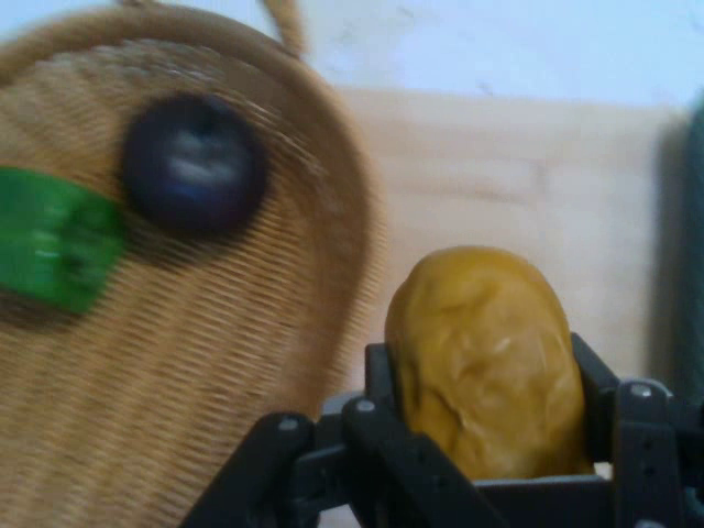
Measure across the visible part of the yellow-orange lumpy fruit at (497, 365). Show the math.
Physical size: about 4.2 cm
Edge pixels: (399, 390), (571, 348)
Size in pixels = sqrt((571 - 399)^2 + (390 - 348)^2) = 177 px
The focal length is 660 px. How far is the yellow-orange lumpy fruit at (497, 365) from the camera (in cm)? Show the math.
Depth = focal length * physical size / size in pixels = 660 * 4.2 / 177 = 15.7 cm
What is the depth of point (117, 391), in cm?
36.2
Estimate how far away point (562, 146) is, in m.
0.389
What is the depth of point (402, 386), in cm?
15.7
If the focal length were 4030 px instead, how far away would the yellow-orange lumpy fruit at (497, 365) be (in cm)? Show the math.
Depth = focal length * physical size / size in pixels = 4030 * 4.2 / 177 = 95.6 cm
